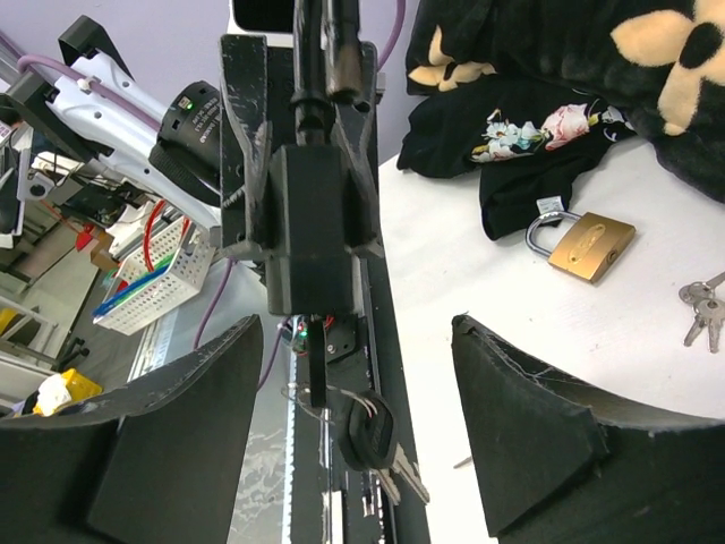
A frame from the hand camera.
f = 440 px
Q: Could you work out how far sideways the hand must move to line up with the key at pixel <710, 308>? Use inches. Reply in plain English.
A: Looks like 10.8 in right.
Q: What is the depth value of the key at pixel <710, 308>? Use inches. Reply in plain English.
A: 13.4 in or so.
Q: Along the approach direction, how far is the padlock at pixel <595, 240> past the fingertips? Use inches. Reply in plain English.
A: Still 8.1 in.
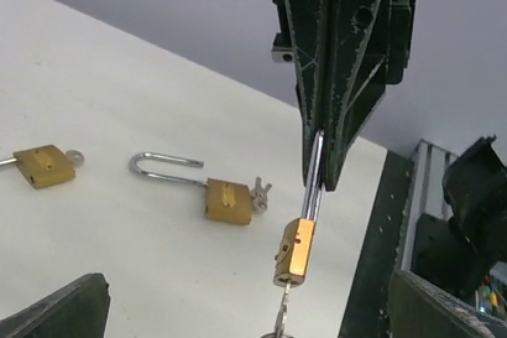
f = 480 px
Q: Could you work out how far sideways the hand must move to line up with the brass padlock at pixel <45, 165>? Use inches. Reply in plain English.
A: Looks like 7.6 in left.
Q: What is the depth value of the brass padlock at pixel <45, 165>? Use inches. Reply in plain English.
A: 17.8 in or so.
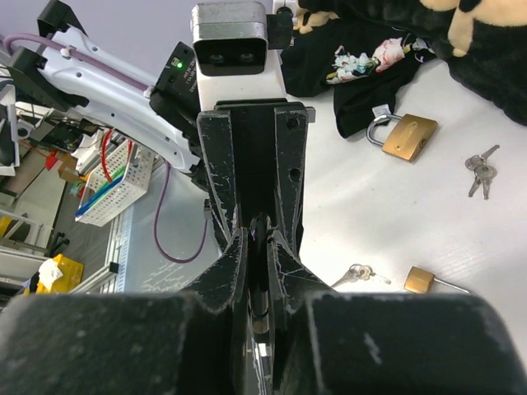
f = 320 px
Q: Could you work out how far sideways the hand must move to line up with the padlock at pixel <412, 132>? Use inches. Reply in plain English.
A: Looks like 8.6 in right.
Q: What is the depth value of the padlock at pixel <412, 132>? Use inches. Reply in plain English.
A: 18.0 in or so.
